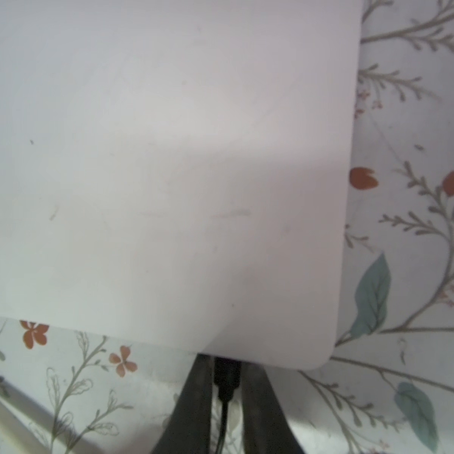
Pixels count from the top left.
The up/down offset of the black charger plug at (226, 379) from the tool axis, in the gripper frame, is 0.3 cm down.
